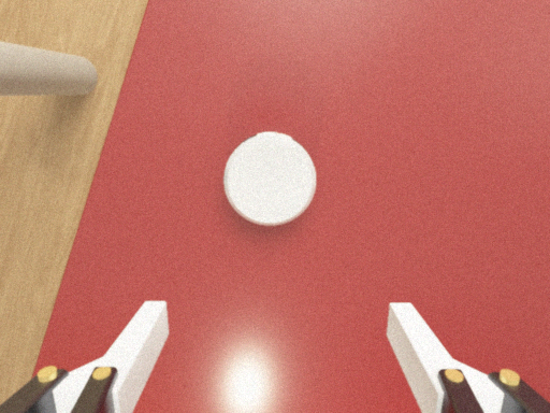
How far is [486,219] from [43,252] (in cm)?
109.7

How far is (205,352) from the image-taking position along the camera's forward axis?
0.439 metres

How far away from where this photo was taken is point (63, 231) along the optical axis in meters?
1.043

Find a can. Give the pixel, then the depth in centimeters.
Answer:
(270, 179), 34.5 centimeters

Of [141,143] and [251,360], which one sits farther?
[251,360]

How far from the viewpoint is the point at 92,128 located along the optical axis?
0.964 m

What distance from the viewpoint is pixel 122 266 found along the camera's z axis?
40.6 cm

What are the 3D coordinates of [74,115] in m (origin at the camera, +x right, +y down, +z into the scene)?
(-0.504, -0.228, 0.954)

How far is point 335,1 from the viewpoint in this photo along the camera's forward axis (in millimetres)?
335

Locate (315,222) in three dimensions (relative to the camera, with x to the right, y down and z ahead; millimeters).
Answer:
(42, 16, 395)

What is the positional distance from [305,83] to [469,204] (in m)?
0.210

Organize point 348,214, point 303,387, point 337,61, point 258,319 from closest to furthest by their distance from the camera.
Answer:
point 337,61 → point 348,214 → point 258,319 → point 303,387

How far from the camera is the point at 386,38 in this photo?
1.131 feet

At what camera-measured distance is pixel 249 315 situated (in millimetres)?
426

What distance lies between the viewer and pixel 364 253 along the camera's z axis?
406 millimetres

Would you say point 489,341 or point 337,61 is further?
point 489,341

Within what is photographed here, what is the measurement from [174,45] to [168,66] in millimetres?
19

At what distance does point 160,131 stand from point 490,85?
1.037ft
